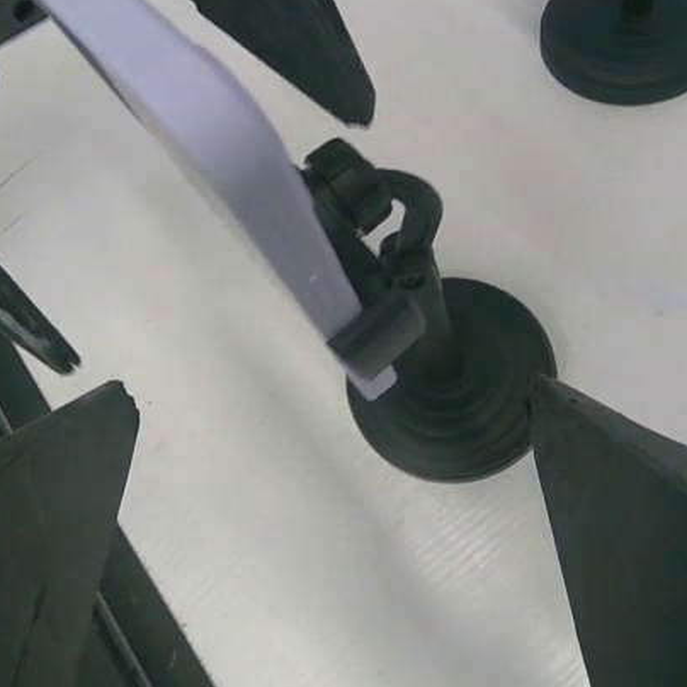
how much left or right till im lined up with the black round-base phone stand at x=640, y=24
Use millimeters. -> Right by 183 millimeters.
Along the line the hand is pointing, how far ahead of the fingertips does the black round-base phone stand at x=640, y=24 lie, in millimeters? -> Roughly 307 millimeters.
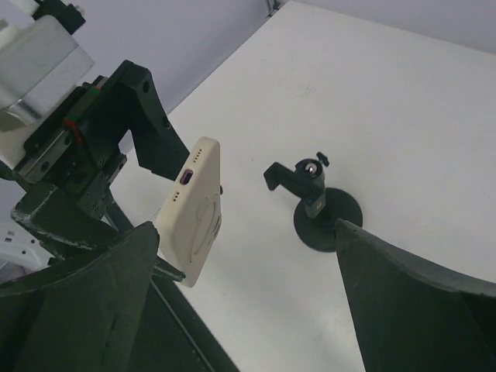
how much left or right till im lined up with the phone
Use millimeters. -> Left by 36 millimeters.
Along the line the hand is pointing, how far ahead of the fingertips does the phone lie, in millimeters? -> Roughly 22 millimeters.
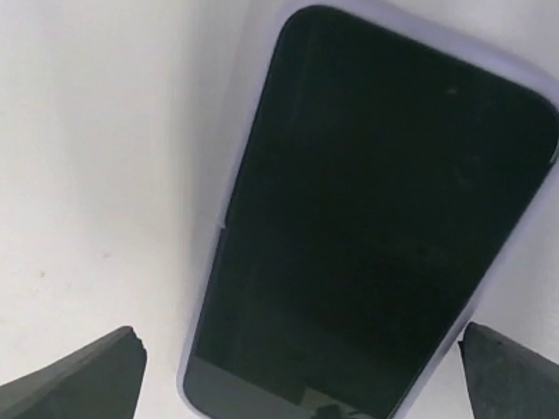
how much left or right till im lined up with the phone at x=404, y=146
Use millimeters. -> Right by 25 millimeters.
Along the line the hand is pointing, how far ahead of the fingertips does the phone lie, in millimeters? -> Roughly 29 millimeters.
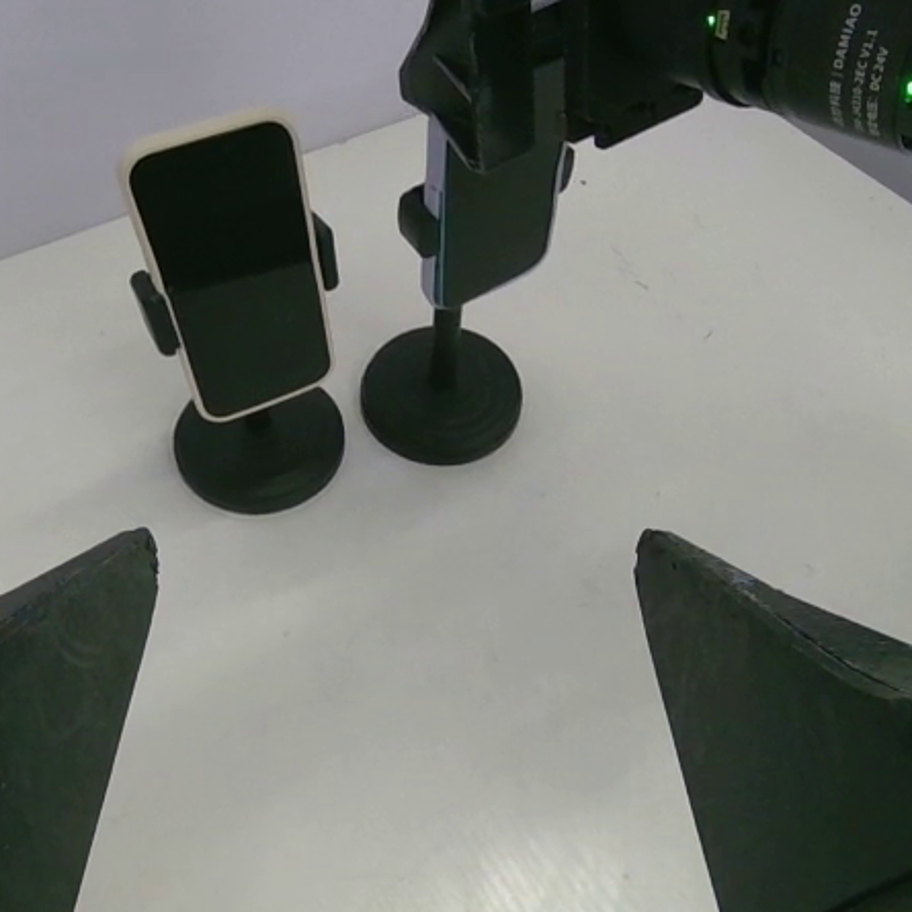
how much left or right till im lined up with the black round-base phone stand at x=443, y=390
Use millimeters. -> Right by 28 millimeters.
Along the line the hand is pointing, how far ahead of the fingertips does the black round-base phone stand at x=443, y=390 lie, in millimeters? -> Roughly 301 millimeters.
